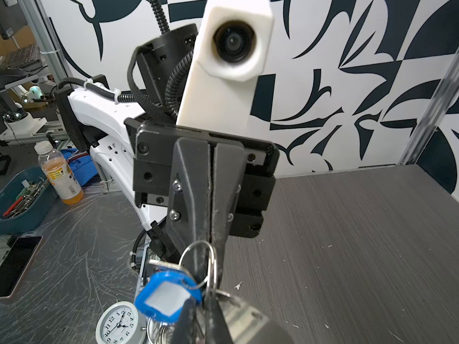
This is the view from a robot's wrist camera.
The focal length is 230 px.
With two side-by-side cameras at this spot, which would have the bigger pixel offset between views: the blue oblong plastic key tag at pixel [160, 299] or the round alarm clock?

the blue oblong plastic key tag

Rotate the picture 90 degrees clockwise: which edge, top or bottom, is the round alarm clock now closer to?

top

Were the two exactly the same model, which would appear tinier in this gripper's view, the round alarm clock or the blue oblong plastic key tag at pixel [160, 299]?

the round alarm clock

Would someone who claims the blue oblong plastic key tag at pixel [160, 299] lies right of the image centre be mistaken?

yes

